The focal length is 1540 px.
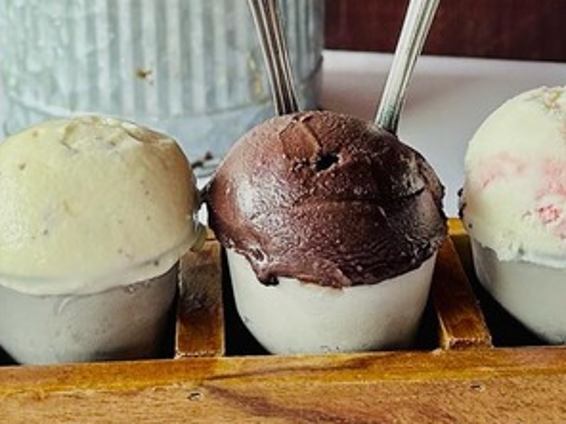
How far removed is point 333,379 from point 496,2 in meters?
0.91

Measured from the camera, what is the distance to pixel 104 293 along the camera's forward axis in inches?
22.6

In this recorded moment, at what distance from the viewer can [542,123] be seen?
59cm

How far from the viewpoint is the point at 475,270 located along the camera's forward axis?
0.64m

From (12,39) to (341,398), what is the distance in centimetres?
49

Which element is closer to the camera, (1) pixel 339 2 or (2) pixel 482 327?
(2) pixel 482 327

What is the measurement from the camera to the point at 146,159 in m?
0.58

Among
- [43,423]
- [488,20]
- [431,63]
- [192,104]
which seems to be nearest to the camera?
[43,423]

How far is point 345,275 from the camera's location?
0.56 metres

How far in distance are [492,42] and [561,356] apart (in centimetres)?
90

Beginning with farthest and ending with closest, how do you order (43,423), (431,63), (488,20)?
(488,20) > (431,63) > (43,423)

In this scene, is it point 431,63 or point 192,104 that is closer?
point 192,104

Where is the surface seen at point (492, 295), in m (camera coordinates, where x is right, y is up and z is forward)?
(0.08, -0.03, 0.61)

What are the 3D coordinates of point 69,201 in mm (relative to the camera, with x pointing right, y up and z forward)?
(-78, 4, 568)

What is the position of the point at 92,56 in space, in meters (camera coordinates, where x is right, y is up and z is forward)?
(-0.12, 0.09, 0.93)

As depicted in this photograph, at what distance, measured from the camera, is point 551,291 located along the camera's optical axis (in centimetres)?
59

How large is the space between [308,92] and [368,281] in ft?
1.57

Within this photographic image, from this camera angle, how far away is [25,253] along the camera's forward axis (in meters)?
0.57

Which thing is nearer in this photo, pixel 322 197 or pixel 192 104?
pixel 322 197

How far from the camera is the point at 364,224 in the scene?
22.0 inches

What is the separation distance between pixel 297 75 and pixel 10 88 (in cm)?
19

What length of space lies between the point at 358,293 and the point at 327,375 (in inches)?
1.3

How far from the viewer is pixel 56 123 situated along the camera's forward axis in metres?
0.61
